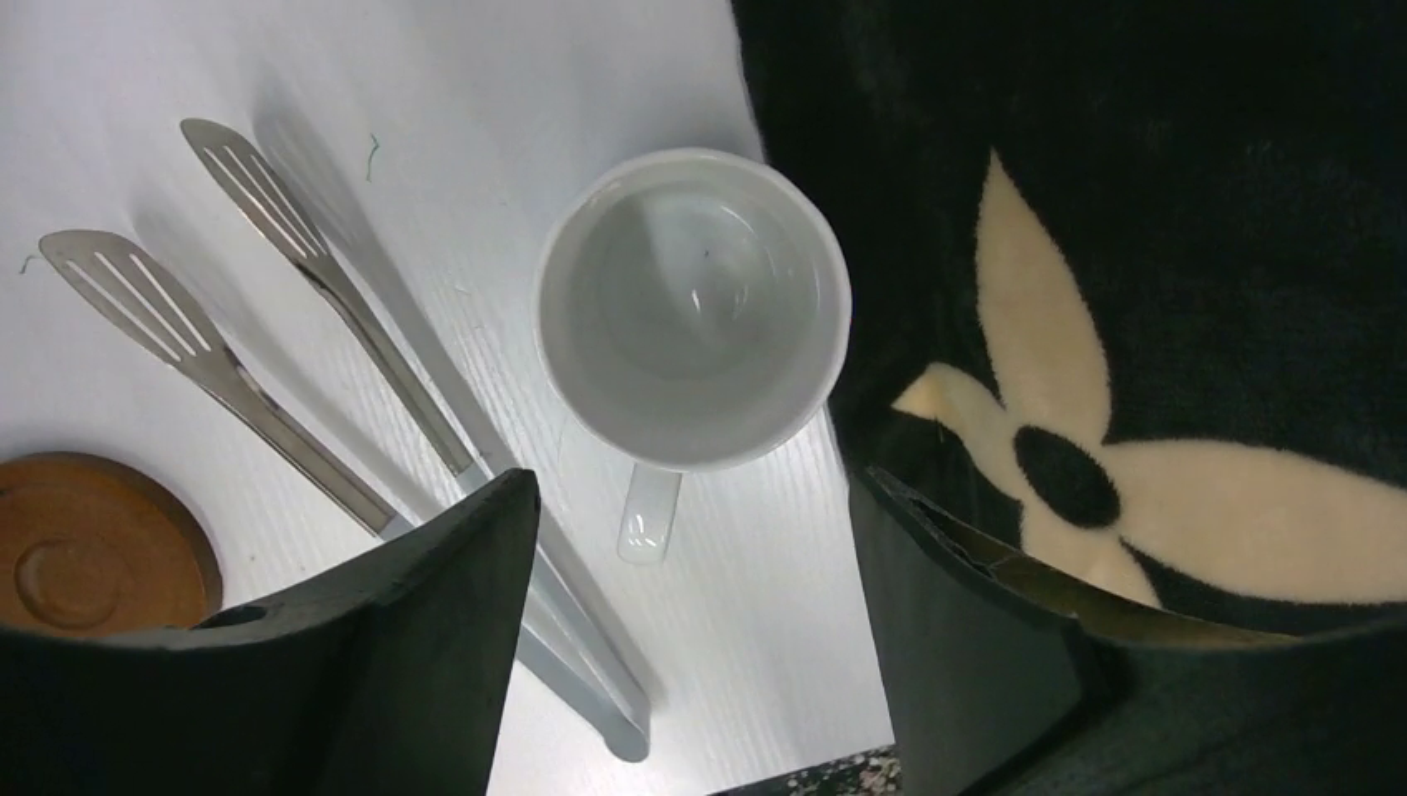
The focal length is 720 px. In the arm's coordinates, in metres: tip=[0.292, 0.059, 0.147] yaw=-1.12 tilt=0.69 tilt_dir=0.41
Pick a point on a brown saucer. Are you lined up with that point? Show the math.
Brown saucer: at (110, 571)
Spot straight below the gripper: (683, 381)
Error right in the picture ≈ -0.231 m
Error up in the picture ≈ -0.078 m
Picture right, in the arm's axes = (cos(yaw), sin(yaw)) = (cos(-1.12), sin(-1.12)) = (0.436, -0.900)
Picture up, in the arm's axes = (-sin(yaw), cos(yaw)) = (0.900, 0.436)
Move = error right × picture right + error up × picture up = -0.231 × (0.436, -0.900) + (-0.078) × (0.900, 0.436) = (-0.171, 0.174) m
New position = tip + move = (0.292, 0.059) + (-0.171, 0.174) = (0.121, 0.233) m
Distance to move = √((-0.171)² + 0.174²) = 0.244 m
Lined up (within 0.02 m)? 0.244 ≥ 0.02, so no
